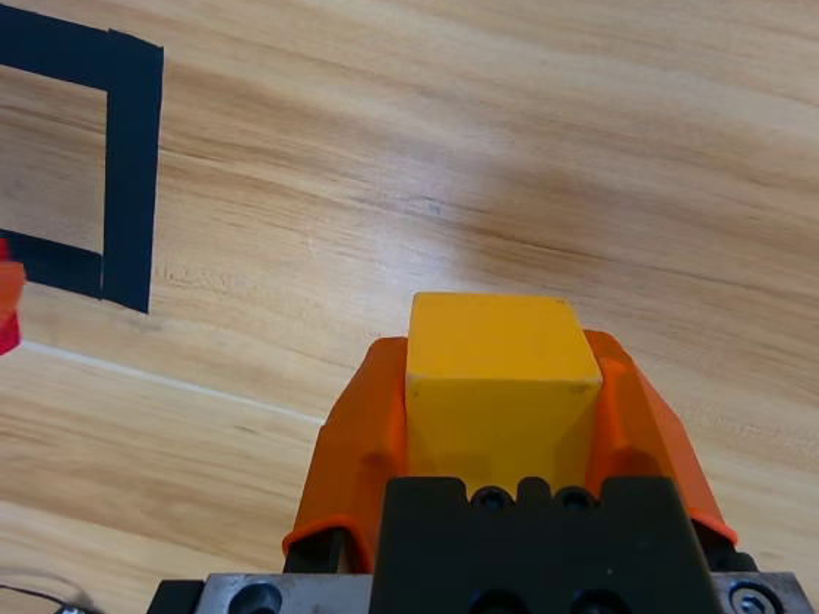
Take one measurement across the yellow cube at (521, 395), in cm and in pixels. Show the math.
Real size ≈ 3.8 cm
Edge pixels: (405, 392), (595, 398)
Apparent size = sqrt((595 - 405)^2 + (398 - 392)^2) = 190 px
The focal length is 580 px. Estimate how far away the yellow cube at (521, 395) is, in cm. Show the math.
Depth = focal length * real size / apparent size = 580 * 3.8 / 190 = 11.6 cm
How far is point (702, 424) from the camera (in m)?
0.23
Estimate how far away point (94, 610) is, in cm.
29.7
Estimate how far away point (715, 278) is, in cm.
21.0
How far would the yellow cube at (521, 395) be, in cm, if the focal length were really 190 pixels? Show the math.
Depth = focal length * real size / apparent size = 190 * 3.8 / 190 = 3.8 cm
